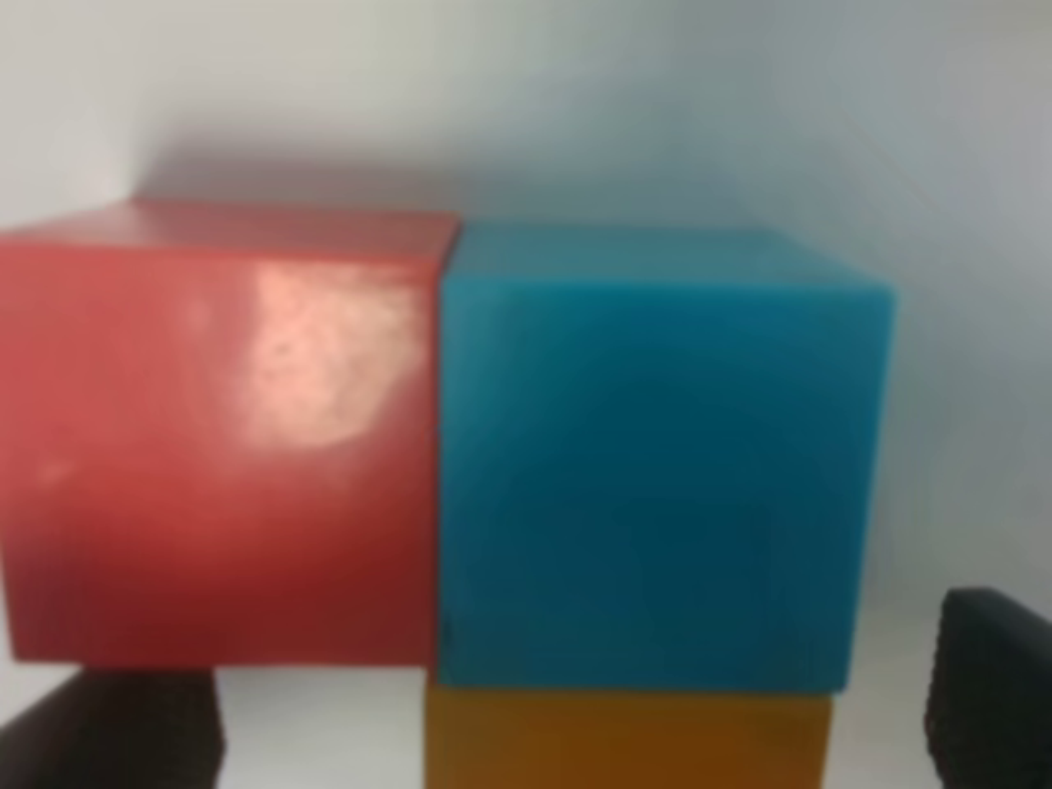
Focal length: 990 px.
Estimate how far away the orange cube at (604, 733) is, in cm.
10.3
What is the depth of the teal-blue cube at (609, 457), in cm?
9.4
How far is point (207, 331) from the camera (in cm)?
9.2
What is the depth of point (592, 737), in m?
0.105
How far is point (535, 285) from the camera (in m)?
0.090
